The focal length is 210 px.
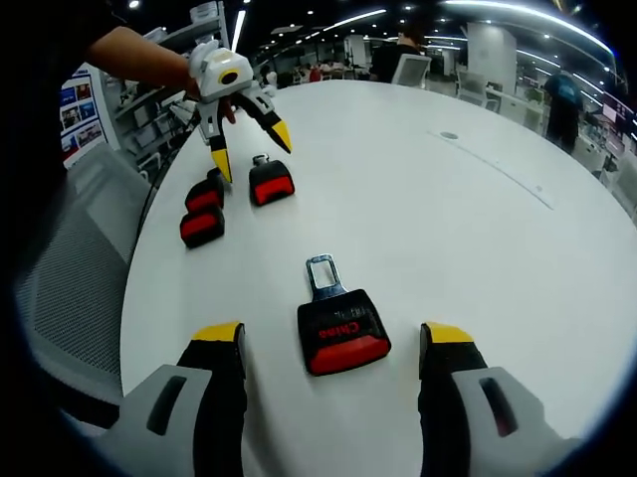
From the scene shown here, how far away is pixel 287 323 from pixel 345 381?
5.8cm

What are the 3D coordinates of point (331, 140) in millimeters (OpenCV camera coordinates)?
(14, -177, 361)

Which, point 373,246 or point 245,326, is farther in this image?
point 373,246

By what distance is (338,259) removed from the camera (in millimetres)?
174

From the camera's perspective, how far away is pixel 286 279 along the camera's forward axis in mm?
168

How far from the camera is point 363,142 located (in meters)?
0.339

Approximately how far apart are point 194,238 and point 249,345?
0.136 metres

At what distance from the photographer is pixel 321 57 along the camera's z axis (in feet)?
14.644

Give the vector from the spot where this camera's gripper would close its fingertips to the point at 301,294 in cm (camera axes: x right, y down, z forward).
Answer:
(-2.2, -1.7, 3.0)

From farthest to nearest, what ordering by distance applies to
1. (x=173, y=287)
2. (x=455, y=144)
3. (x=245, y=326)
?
(x=455, y=144) → (x=173, y=287) → (x=245, y=326)

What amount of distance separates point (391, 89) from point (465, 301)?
42.21 inches

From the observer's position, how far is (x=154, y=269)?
0.196 metres

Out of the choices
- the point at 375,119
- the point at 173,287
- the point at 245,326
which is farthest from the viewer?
the point at 375,119

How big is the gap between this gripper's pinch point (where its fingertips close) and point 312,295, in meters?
0.036

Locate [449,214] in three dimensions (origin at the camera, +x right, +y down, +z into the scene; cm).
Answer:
(13.1, -2.3, 19.2)

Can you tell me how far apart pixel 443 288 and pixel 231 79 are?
32.8 cm

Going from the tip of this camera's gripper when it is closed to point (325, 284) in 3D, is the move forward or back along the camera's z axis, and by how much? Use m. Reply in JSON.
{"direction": "forward", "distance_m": 0.032}

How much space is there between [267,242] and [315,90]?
45.44 inches

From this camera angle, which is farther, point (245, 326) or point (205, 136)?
point (205, 136)

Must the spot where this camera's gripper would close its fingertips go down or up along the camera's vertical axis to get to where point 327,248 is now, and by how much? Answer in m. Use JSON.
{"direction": "up", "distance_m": 0.051}

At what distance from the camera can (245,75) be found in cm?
20.3

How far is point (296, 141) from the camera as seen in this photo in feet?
1.269

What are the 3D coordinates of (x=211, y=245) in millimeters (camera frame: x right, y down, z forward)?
(-124, 11, 209)

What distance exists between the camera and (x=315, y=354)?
0.101m

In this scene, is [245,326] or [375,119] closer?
[245,326]

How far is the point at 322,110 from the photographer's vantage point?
1.848ft

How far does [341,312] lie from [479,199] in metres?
0.217
